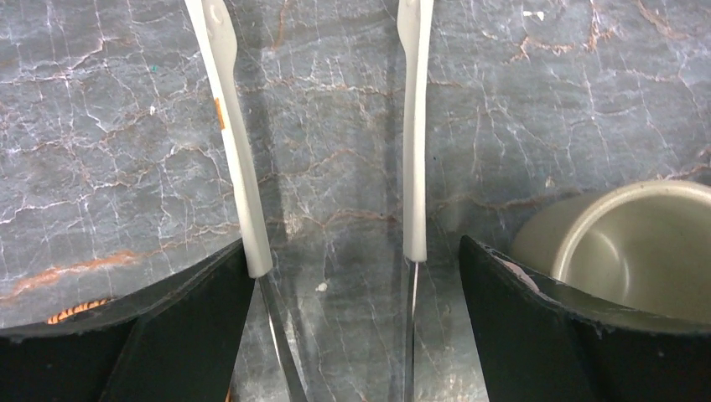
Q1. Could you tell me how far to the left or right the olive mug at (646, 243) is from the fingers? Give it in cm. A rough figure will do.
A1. Right 11 centimeters

